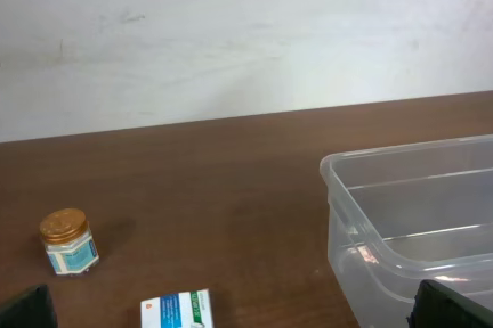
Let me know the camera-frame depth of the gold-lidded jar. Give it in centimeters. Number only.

31.0

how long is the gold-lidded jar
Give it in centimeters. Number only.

5.7

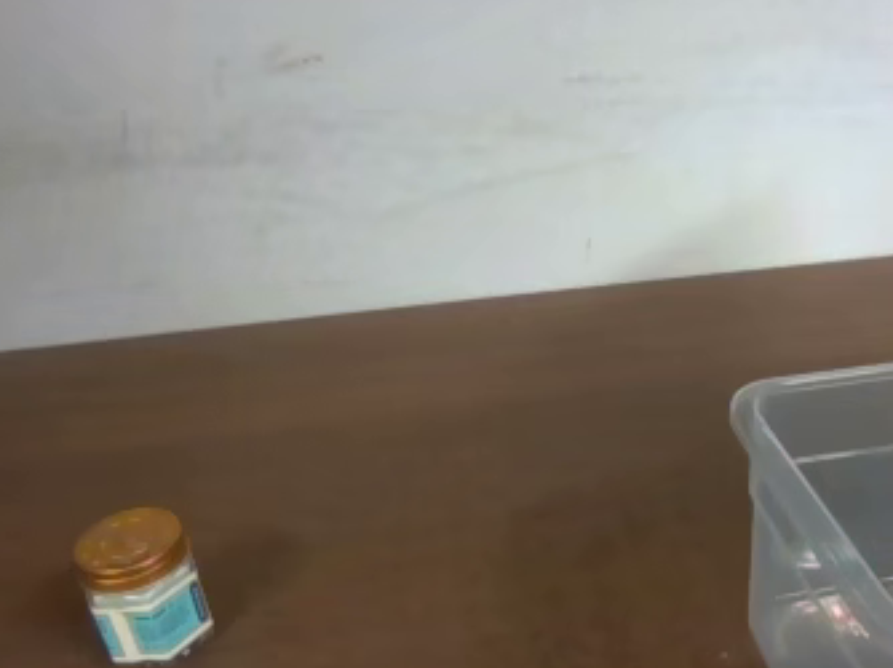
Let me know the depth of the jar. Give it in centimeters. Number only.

31.8

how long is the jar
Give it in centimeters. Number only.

6.0

